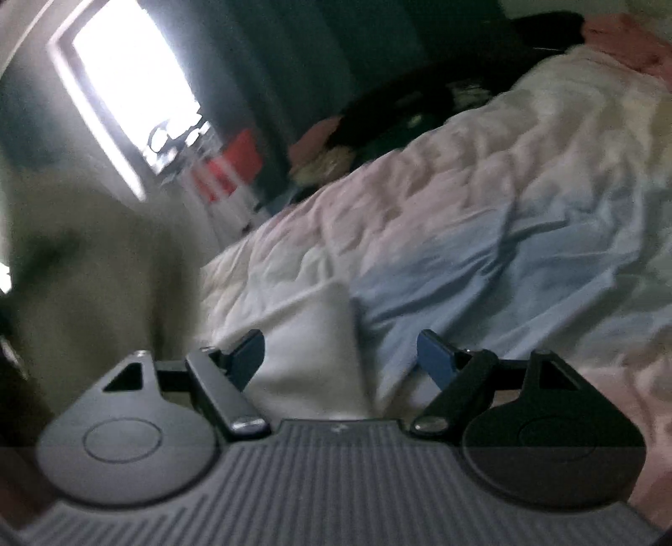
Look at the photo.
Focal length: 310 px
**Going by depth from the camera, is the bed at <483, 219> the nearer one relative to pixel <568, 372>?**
Nope.

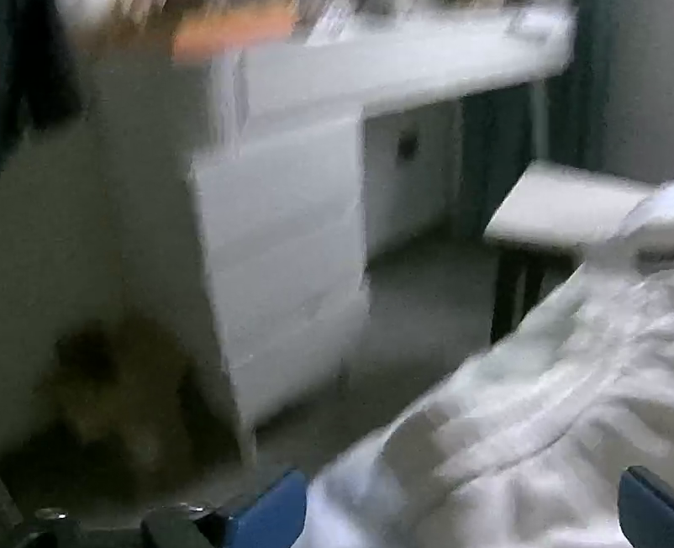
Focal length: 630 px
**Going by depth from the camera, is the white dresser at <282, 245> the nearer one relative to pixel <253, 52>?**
Nope.

